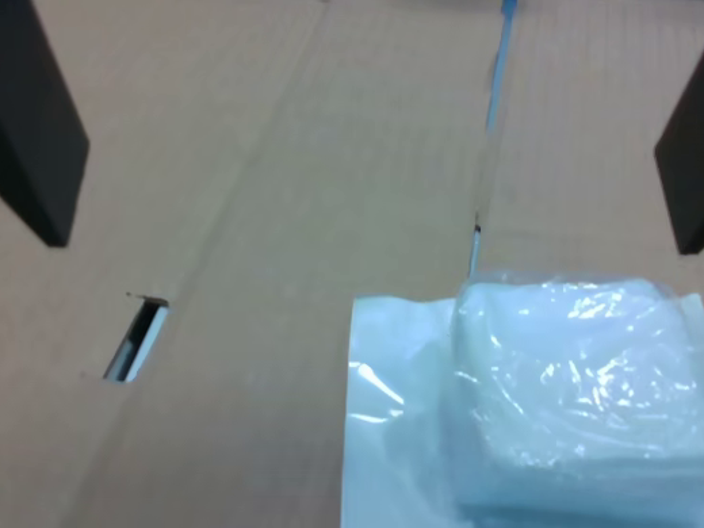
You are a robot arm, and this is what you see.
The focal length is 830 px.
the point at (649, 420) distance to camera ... 16.4 cm
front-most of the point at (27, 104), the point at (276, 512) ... the point at (27, 104)
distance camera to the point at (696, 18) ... 32.5 cm
